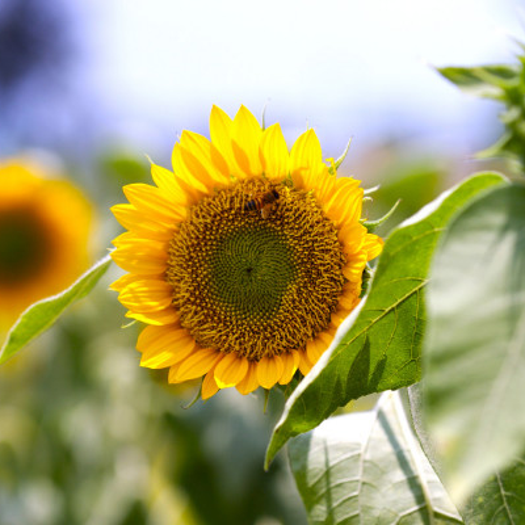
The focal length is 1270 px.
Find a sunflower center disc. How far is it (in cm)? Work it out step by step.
Pixel: (256, 269)
Endpoints: (201, 345), (310, 193)
Apparent span = √((310 - 201)² + (345 - 193)²) = 187 px
Physical span ≈ 9.8 cm
Distance from the camera = focal length · physical span / apparent span = 1270 · 9.8 / 187 = 66.6 cm
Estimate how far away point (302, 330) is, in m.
0.642
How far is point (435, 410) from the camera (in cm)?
42.3
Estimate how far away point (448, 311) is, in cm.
43.4
